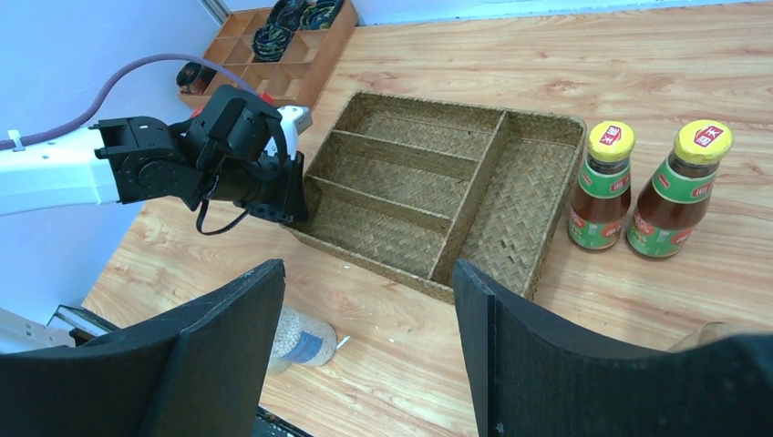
What distance is the woven straw tray @ (x=401, y=187) from the robot's fingertips?
Options: 0.22 m | 0.43 m

0.43 m

